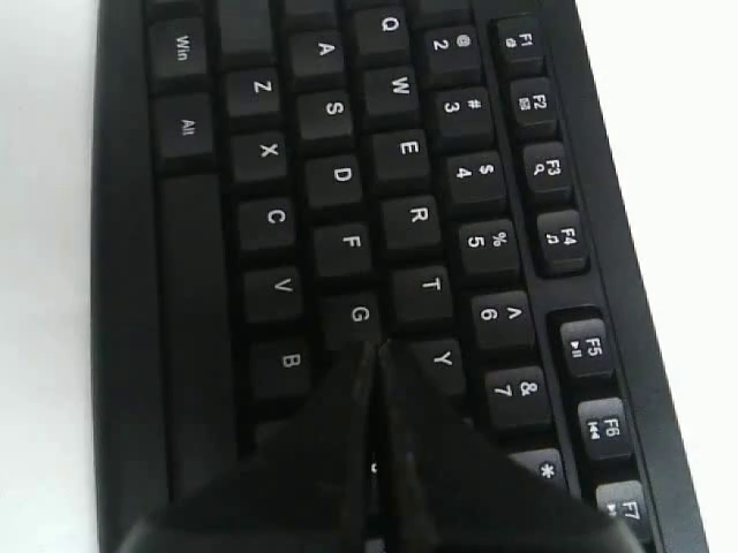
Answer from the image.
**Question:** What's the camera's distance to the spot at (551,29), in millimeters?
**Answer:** Approximately 160 millimeters

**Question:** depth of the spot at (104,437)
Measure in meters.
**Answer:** Approximately 0.143 meters

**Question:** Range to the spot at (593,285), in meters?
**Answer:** Approximately 0.145 meters

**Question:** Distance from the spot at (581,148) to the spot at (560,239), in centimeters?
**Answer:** Approximately 2.7 centimeters

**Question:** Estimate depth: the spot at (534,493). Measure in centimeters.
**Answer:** Approximately 6.1 centimeters

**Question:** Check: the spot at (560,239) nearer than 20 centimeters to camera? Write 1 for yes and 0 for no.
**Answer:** 1

